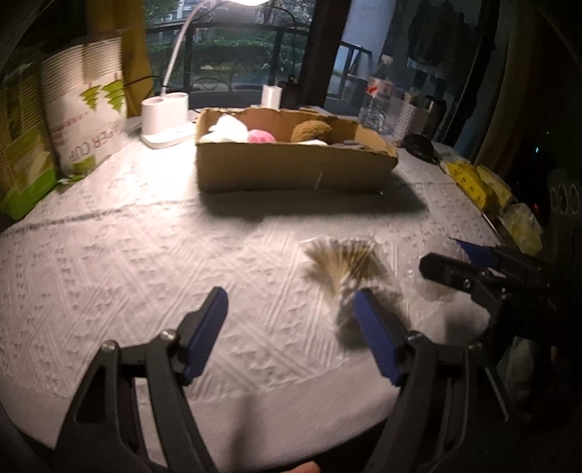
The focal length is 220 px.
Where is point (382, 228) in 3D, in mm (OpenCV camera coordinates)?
(115, -8, 259)

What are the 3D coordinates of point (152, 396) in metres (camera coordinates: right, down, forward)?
(-0.040, 0.048, 0.043)

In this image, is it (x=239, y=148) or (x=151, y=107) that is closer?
(x=239, y=148)

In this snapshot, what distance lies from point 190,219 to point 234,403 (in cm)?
17.3

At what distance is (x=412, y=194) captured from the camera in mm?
335

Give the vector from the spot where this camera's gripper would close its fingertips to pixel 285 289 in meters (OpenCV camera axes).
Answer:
(-0.003, 0.010, 0.051)

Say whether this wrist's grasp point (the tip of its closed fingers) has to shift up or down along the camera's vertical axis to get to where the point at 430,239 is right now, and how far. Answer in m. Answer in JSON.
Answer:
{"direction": "up", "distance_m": 0.031}

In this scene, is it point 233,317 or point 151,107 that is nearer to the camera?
point 233,317

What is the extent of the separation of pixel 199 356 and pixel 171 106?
39.2 cm

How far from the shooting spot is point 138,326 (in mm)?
129

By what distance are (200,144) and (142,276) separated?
13.4cm

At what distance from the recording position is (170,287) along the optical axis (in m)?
0.16

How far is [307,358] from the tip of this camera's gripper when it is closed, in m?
0.06

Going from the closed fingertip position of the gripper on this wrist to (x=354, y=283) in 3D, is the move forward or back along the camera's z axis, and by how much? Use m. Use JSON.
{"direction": "forward", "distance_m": 0.027}

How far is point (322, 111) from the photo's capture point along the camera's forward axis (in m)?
0.49

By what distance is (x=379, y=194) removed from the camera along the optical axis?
31.3 cm

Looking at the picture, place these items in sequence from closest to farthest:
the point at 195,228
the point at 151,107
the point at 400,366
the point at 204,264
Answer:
the point at 400,366
the point at 204,264
the point at 195,228
the point at 151,107

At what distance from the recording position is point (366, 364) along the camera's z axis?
0.474ft

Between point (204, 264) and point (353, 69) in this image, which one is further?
point (353, 69)

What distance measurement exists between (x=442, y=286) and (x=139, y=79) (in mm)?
595

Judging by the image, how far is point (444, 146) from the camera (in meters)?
0.51

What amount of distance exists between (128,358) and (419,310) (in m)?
0.23

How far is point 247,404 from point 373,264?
0.14 meters

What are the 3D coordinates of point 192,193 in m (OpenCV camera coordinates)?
(-0.113, -0.048, 0.240)

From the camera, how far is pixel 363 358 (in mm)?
148

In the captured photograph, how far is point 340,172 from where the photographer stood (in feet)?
0.87

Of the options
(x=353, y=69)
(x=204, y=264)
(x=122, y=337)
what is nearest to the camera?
(x=122, y=337)
